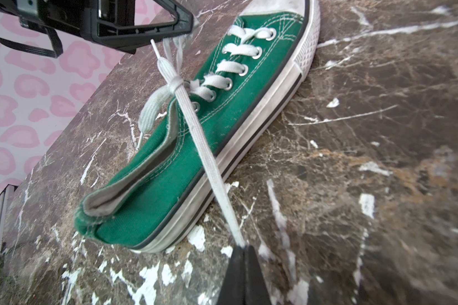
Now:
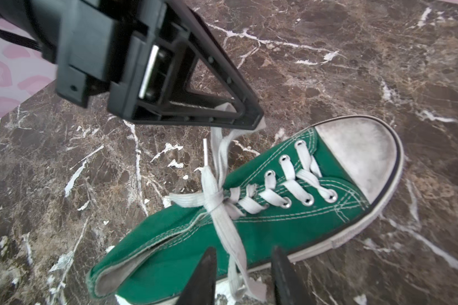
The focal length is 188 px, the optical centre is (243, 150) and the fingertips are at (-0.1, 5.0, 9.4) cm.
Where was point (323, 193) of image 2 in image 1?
[265, 35]
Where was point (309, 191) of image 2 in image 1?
[254, 44]
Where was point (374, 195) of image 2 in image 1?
[301, 8]
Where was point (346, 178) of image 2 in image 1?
[273, 14]
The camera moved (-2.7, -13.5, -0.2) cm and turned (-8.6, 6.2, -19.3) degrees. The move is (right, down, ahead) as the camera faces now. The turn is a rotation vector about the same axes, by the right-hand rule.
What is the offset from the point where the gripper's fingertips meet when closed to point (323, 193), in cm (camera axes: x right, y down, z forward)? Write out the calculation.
Same point in image 1: (265, 35)
Lens distortion: small
Corrected for the turn = (265, 35) rotated by (8.6, -6.2, 19.3) degrees = (291, 7)
Parallax in y = 7 − 193 = -186 px
Pixels from centre = 7 − 150 = -143 px
Depth = (focal length × move down − pixels from centre × move ahead) ÷ parallax = (188 × (-13.5) − (-143) × (-0.2)) ÷ (-186) = (-2538 − 28.6) ÷ (-186) = -2566.6 ÷ (-186) = 13.8 cm
Right of the camera ≈ 5.9 cm
Down from the camera ≈ 3.0 cm
From the fingertips = (right, down, depth) − fingertips = (5.9, 3.0, 13.8) − (-0.1, 5.0, 9.4) = (6.0, -2.0, 4.4) cm
Would closing now pinch that exact spot? no
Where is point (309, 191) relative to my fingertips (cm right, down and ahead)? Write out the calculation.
Same point in image 1: (254, 44)
Lens distortion: small
Corrected for the turn = (254, 44) rotated by (8.6, -6.2, 19.3) degrees = (277, 13)
Parallax in y = 13 − 191 = -178 px
Pixels from centre = 13 − 150 = -137 px
Depth = (focal length × move down − pixels from centre × move ahead) ÷ parallax = (188 × (-13.5) − (-137) × (-0.2)) ÷ (-178) = (-2538 − 27.4) ÷ (-178) = -2565.4 ÷ (-178) = 14.4 cm
Right of the camera = (x − centre x) × depth ÷ focal length = (309 − 243) × 14.4 ÷ 188 = 5.1 cm
Down from the camera = (y − centre y) × depth ÷ focal length = (191 − 150) × 14.4 ÷ 188 = 3.1 cm
From the fingertips = (right, down, depth) − fingertips = (5.1, 3.1, 14.4) − (-0.1, 5.0, 9.4) = (5.2, -1.9, 5.0) cm
Would closing now pinch that exact spot? no
